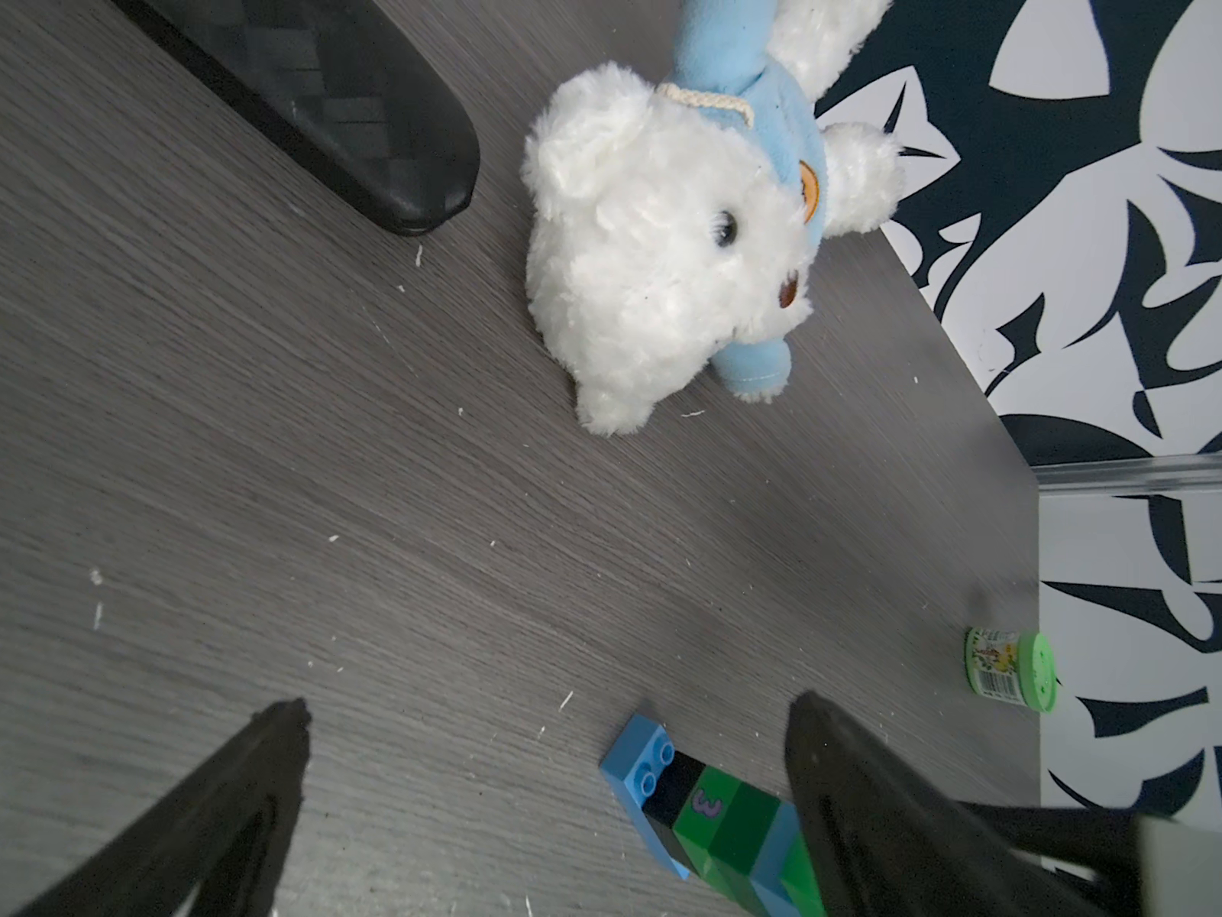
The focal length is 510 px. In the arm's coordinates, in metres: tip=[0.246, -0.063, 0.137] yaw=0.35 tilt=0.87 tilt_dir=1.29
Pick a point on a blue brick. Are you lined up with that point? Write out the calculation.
Blue brick: pixel (632, 766)
Going straight down, the gripper lands at: (355, 640)
Offset right in the picture ≈ 0.128 m
Offset up in the picture ≈ -0.061 m
Picture right, in the arm's axes = (cos(yaw), sin(yaw)) = (cos(0.35), sin(0.35)) = (0.939, 0.343)
Picture up, in the arm's axes = (-sin(yaw), cos(yaw)) = (-0.343, 0.939)
Move = offset right · picture right + offset up · picture up = 0.128 · (0.939, 0.343) + (-0.061) · (-0.343, 0.939) = (0.141, -0.013) m
New position = tip + move = (0.246, -0.063) + (0.141, -0.013) = (0.387, -0.076) m
Distance to move = √(0.141² + (-0.013)²) = 0.142 m
Lined up (within 0.02 m)? 0.142 ≥ 0.02, so no
